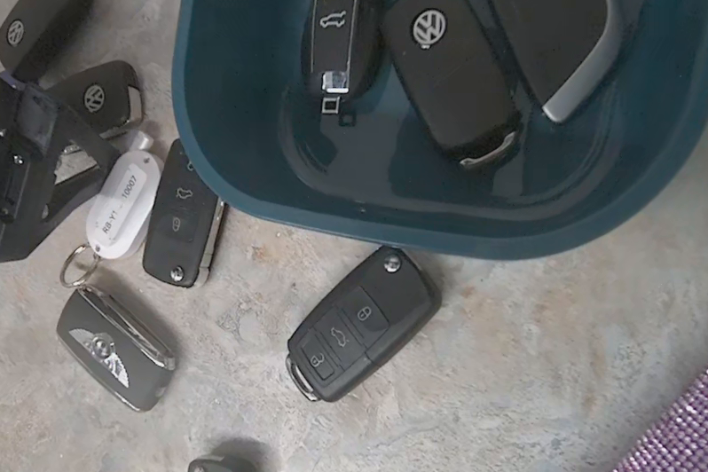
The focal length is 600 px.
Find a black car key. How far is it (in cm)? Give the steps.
Location: (386, 300)
Edge pixels: (298, 386), (417, 267)
Span in the image = √((417 - 298)² + (386 - 267)²) = 168 px
Actual span ≈ 7.0 cm
Distance = focal length · actual span / span in the image = 600 · 7.0 / 168 = 25.0 cm
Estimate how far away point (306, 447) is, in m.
0.265
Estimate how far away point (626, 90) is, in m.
0.215
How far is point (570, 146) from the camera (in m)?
0.223
